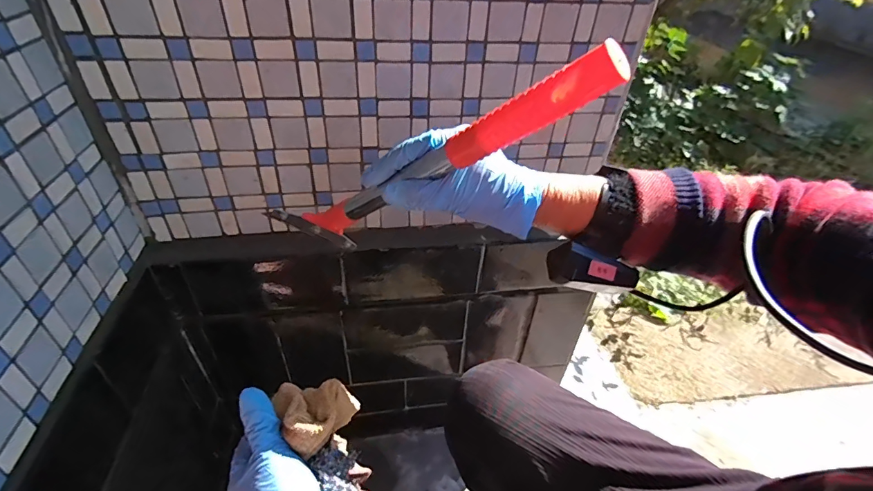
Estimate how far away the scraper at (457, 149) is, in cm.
34.0
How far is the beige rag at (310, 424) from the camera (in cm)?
35.4
